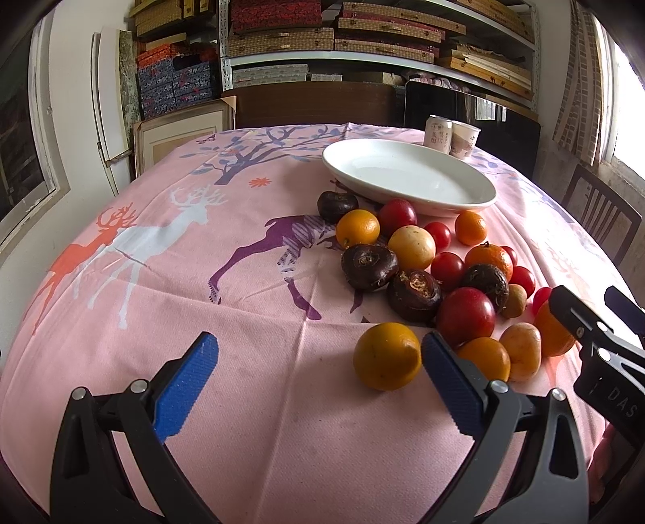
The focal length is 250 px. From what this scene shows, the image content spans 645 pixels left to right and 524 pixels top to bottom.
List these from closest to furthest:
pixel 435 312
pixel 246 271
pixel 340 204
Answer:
pixel 435 312 → pixel 246 271 → pixel 340 204

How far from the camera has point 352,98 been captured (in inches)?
40.88

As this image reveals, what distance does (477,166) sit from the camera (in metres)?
0.440

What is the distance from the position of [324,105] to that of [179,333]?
125.7 cm

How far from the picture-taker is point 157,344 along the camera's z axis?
5.59 inches

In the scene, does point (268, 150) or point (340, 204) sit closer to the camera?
point (340, 204)

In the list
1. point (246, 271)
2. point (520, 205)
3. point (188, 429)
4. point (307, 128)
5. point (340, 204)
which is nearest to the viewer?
point (188, 429)

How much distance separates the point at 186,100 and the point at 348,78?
0.930 metres

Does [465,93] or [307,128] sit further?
[465,93]

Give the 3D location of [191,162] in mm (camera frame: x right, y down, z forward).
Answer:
(-259, -211, 426)

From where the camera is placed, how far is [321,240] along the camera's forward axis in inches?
9.19

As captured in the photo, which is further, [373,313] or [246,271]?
[246,271]

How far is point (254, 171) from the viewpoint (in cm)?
36.5

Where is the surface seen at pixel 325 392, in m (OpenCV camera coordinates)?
(0.004, 0.071, 0.126)

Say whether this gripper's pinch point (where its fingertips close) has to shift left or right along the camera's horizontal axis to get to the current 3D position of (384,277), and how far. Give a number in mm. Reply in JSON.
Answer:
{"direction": "right", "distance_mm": 46}

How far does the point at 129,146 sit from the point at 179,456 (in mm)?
1644

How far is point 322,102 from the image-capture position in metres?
1.054

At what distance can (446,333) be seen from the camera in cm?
13.2

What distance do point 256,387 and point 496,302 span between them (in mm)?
165

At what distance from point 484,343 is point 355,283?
9.9 cm

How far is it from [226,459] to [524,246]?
350mm

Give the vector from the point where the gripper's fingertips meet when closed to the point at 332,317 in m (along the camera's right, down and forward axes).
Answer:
(0.009, 0.000, 0.037)

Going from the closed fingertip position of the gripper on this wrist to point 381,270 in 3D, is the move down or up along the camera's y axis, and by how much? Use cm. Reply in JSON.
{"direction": "up", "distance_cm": 3.1}

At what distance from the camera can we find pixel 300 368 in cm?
13.8

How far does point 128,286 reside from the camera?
178mm

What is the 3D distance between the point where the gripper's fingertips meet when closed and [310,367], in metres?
0.027

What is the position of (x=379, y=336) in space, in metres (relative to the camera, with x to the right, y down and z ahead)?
(0.030, 0.036, 0.120)
